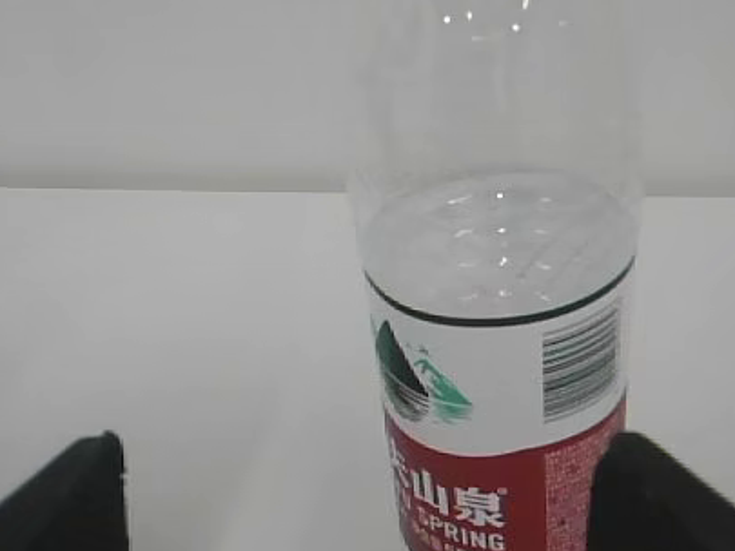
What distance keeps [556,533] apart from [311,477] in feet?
0.406

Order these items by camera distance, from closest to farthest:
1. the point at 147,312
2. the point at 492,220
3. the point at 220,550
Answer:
1. the point at 492,220
2. the point at 220,550
3. the point at 147,312

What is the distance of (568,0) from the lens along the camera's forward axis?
42.7 cm

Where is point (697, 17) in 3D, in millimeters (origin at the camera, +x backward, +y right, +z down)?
(-420, 154, -120)

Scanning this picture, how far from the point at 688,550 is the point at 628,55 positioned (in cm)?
38.7

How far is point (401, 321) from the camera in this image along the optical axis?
0.191 meters

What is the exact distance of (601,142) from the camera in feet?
1.527

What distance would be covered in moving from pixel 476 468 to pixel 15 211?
1.317 ft

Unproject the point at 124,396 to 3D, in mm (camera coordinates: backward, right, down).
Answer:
(-372, -102, 50)

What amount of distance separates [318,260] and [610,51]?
17.6cm

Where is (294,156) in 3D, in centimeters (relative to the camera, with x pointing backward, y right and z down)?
(-50.7, -4.1, -6.8)

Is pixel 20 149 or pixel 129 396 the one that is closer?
pixel 129 396

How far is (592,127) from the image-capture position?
1.515 feet

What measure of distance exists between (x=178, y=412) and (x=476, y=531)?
0.175 m

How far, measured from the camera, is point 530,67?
0.450m

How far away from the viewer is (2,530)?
8.9 cm

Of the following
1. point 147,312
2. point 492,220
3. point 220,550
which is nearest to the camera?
point 492,220

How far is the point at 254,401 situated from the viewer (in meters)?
0.359

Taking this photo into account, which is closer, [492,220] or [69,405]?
[492,220]

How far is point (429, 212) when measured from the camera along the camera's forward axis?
0.586 ft

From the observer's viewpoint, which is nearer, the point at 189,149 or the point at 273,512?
the point at 273,512

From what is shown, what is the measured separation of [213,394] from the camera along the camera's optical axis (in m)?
0.366
